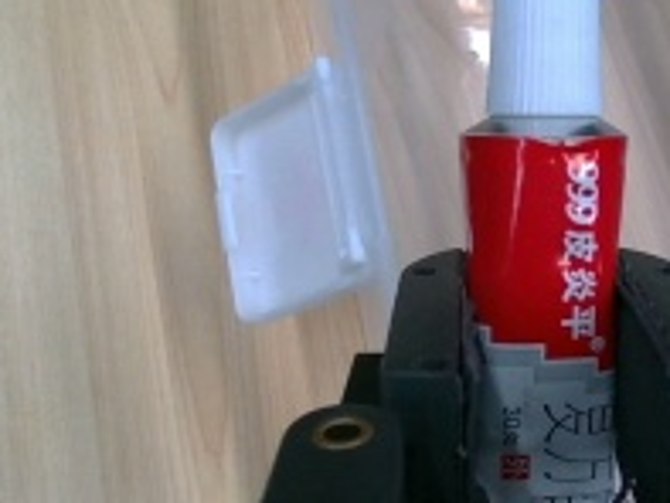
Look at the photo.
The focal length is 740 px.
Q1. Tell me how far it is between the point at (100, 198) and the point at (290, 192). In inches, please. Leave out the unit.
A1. 4

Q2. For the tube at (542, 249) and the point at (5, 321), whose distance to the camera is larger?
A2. point at (5, 321)

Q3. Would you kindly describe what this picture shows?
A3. A dark gripper is holding a red and silver tube with a white cap, and a whitish plastic item lies on a wood-grain surface nearby.

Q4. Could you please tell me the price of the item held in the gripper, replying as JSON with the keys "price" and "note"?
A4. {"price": null, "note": "The price can't be told from the photo."}

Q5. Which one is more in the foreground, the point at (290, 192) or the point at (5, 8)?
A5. point at (290, 192)

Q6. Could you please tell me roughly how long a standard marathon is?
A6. A standard marathon is about 42.2 kilometres long.

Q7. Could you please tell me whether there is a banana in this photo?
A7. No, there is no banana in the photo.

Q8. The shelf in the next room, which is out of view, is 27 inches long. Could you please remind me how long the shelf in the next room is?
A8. The shelf in the next room is 27 inches long.

